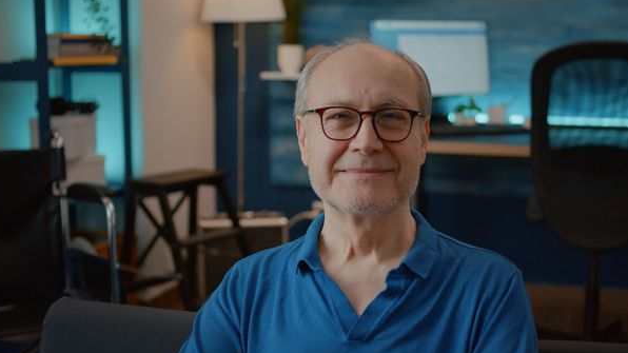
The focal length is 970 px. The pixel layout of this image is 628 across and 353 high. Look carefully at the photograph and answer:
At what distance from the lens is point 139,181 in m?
3.82

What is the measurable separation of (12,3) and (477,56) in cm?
209

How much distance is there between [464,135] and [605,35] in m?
0.87

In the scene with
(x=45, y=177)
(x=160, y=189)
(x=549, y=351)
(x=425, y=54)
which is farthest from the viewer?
(x=425, y=54)

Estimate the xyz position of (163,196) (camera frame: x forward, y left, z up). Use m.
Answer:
(3.82, 0.59, -0.08)

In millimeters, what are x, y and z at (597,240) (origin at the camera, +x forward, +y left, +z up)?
(3203, -941, -213)

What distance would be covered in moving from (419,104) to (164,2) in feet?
10.0

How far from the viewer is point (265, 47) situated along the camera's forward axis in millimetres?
4963

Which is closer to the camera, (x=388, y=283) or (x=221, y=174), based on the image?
(x=388, y=283)

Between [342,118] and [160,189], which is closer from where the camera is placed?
[342,118]

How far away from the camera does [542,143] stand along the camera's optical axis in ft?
10.8

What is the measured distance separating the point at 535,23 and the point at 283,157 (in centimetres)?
144

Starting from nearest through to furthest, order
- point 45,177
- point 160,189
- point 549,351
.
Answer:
1. point 549,351
2. point 45,177
3. point 160,189

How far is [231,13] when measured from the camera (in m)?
4.59

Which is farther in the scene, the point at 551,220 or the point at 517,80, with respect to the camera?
the point at 517,80

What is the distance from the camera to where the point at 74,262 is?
3.34 metres

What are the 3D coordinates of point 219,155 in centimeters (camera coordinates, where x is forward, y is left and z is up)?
(516, 50, 11)

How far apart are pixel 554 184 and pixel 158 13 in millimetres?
2033

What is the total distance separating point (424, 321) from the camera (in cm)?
145

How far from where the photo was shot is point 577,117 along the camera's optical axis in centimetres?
325

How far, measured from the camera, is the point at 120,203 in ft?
14.0

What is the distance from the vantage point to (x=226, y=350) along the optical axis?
5.02ft

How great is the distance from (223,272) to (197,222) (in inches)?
11.4
